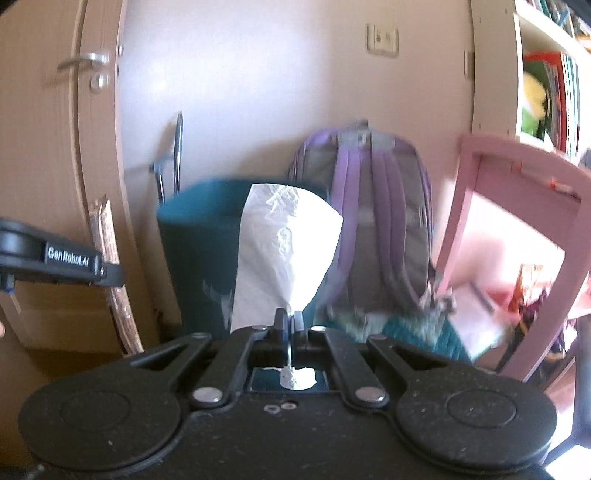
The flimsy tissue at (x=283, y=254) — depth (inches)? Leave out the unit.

5.6

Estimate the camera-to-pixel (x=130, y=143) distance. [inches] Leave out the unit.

26.9

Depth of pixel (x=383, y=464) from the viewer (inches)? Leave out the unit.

1.4

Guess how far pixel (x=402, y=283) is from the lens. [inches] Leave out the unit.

21.5

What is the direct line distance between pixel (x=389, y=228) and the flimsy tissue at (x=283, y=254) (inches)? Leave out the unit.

18.6

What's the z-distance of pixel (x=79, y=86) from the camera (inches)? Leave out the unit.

18.7

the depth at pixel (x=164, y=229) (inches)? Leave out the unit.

12.5

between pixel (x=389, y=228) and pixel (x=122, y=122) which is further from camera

pixel (x=122, y=122)

